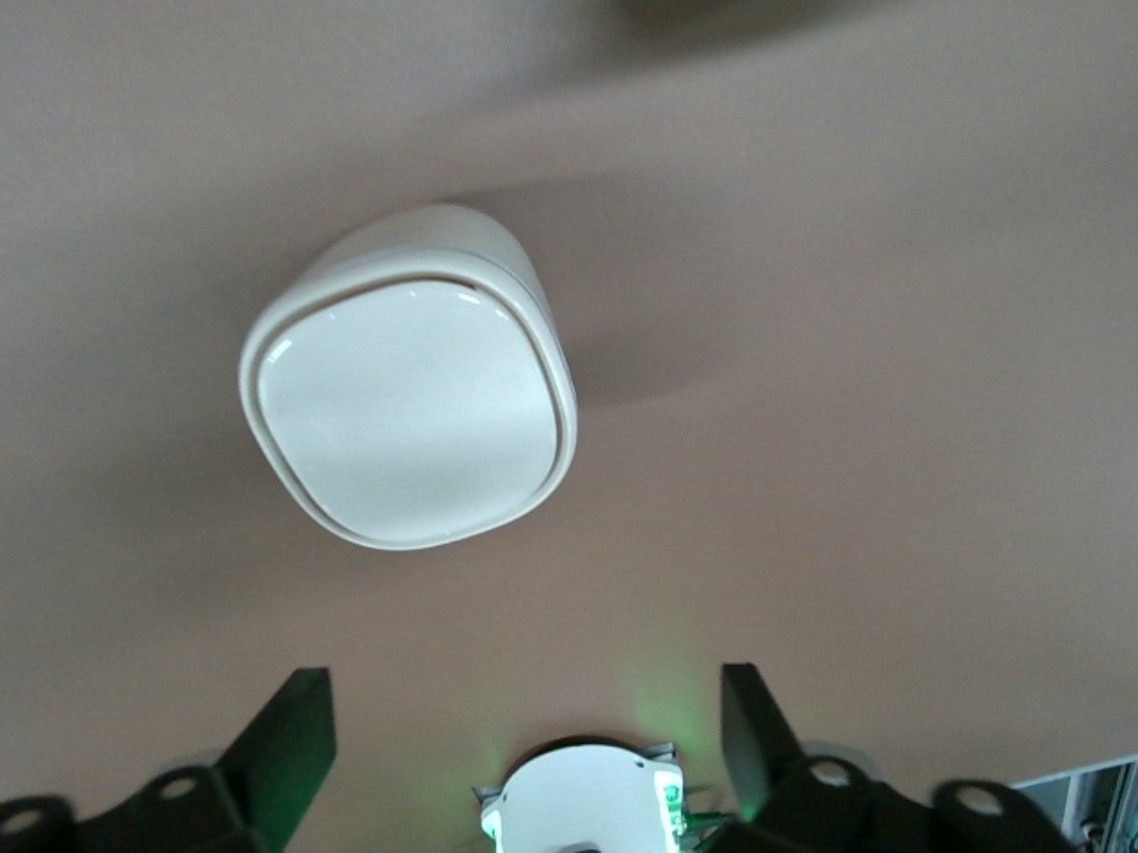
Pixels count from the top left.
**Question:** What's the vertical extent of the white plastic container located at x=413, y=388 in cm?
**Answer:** I'd say 14.0 centimetres.

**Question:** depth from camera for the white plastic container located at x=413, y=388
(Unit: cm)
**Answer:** Estimated at 28.0 centimetres.

